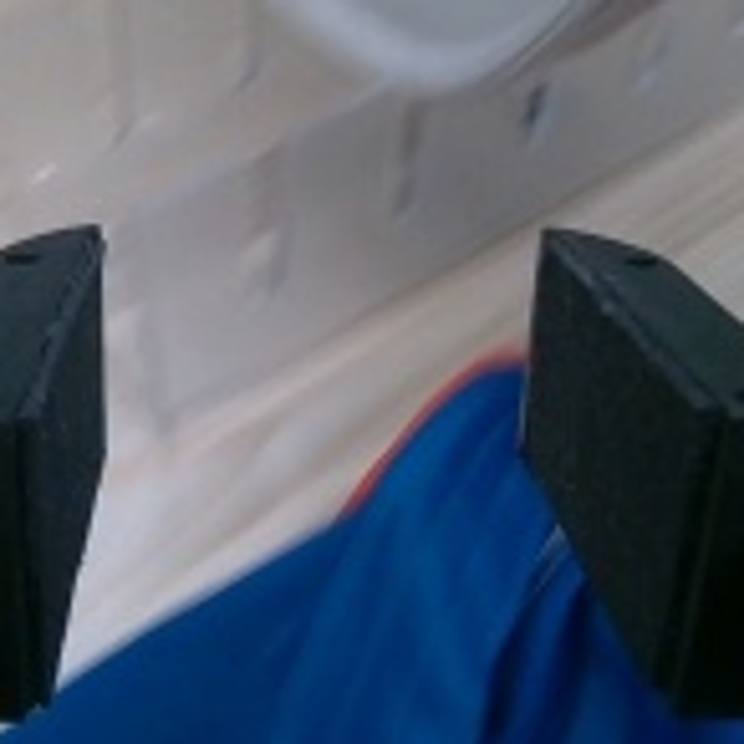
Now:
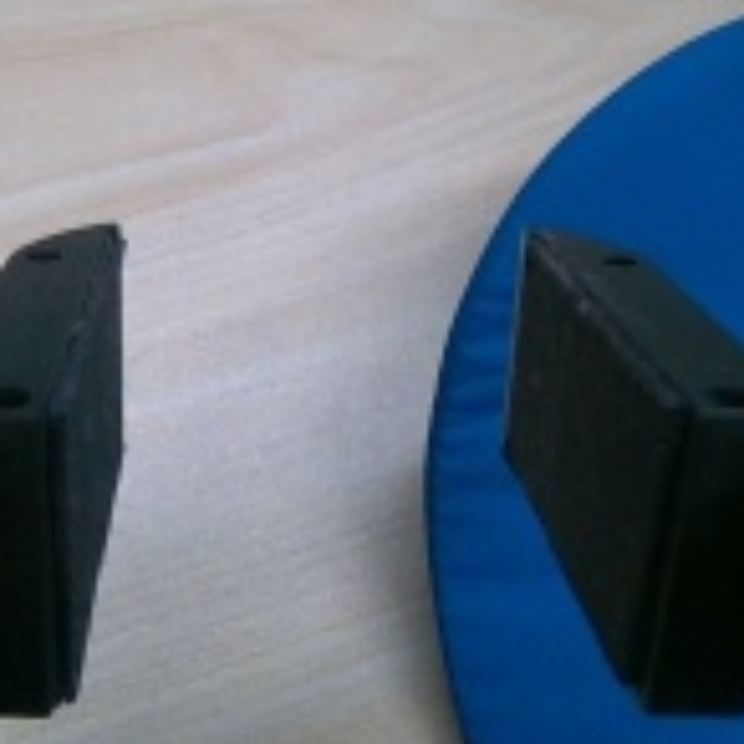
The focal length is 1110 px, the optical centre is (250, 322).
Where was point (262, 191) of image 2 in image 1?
out of view
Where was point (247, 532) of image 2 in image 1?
out of view
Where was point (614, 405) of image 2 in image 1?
on the gripper
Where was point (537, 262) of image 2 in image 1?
on the gripper
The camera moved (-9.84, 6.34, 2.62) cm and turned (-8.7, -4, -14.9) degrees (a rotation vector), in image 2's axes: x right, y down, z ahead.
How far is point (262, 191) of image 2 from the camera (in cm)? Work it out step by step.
Same point in image 1: out of view, so can't triangulate
Depth by eye ≈ 18.4 cm
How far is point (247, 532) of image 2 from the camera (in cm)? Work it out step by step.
Same point in image 1: out of view, so can't triangulate
Depth by eye ≈ 15.3 cm
